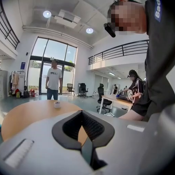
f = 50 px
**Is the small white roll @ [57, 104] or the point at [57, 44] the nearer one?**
It looks like the small white roll @ [57, 104] is nearer.

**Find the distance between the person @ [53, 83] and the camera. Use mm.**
Roughly 1419 mm from the viewpoint.

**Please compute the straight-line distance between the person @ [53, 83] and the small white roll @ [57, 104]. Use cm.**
Roughly 105 cm.

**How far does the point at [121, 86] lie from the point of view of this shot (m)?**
Close to 5.87 m.

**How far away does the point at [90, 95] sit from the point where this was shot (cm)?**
540 cm or so.

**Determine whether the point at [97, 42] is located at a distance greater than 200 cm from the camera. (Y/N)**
Y

